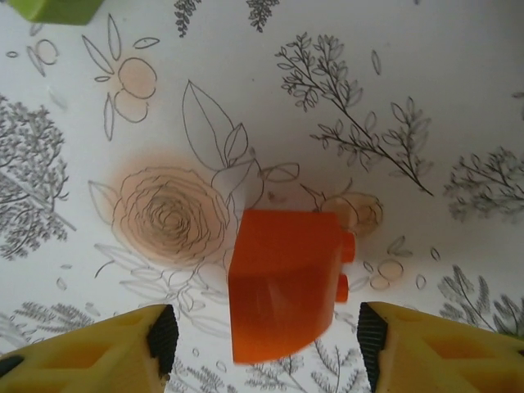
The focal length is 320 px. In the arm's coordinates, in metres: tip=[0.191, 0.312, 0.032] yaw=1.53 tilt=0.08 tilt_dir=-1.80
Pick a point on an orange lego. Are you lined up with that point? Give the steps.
Orange lego: pixel (286, 282)
Spot straight below the gripper: (268, 318)
Offset right in the picture ≈ 0.005 m
Offset up in the picture ≈ 0.021 m
Picture right, in the arm's axes = (cos(yaw), sin(yaw)) = (cos(1.53), sin(1.53)) = (0.041, 0.999)
Picture up, in the arm's axes = (-sin(yaw), cos(yaw)) = (-0.999, 0.041)
Move = offset right × picture right + offset up × picture up = 0.005 × (0.041, 0.999) + 0.021 × (-0.999, 0.041) = (-0.021, 0.006) m
Target = tip + move = (0.191, 0.312) + (-0.021, 0.006) = (0.170, 0.318) m
Distance to move = √((-0.021)² + 0.006²) = 0.022 m
Lined up (within 0.02 m)? 0.022 ≥ 0.02, so no
